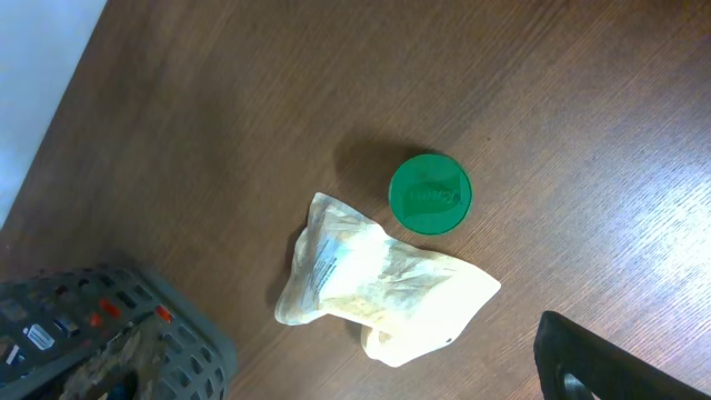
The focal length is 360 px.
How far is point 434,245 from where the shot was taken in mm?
372

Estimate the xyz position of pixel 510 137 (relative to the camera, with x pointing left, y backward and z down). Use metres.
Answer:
(-0.150, -0.340, -0.058)

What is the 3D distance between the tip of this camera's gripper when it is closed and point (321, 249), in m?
0.267

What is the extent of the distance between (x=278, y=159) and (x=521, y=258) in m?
0.274

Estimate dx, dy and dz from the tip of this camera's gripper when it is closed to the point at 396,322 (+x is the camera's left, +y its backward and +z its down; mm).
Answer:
(-41, -242, 81)

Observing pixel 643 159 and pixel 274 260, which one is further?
pixel 274 260

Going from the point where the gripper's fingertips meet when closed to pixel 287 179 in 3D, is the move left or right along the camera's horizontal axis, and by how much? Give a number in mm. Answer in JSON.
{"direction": "left", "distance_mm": 72}

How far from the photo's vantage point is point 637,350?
340 millimetres

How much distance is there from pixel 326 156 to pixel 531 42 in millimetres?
223

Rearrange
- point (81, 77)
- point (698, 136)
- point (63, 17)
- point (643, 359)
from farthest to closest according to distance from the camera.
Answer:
point (81, 77) > point (63, 17) > point (643, 359) > point (698, 136)

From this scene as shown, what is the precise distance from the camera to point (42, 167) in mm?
488

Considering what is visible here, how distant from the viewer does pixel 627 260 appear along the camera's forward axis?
33.1 cm

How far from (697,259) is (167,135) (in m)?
0.558

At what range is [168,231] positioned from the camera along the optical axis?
0.452 metres

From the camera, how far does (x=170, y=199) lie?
444 mm

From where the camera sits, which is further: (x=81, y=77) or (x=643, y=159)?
(x=81, y=77)

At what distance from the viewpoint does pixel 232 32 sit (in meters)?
0.394

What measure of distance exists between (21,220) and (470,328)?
24.49 inches

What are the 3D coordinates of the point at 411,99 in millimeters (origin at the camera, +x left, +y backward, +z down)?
(-59, -358, -99)

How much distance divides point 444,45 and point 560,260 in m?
0.235

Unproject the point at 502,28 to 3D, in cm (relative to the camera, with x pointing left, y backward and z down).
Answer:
(-13.8, -32.9, -15.7)

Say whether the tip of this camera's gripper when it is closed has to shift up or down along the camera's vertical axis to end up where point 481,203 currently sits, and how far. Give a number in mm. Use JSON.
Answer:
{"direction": "up", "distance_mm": 30}

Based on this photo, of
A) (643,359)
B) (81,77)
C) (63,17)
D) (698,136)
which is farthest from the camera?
(81,77)

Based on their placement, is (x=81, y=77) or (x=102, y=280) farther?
(x=81, y=77)

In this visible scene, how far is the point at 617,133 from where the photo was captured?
31.9 centimetres

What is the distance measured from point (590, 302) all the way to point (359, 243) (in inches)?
9.05

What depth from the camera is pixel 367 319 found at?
334mm
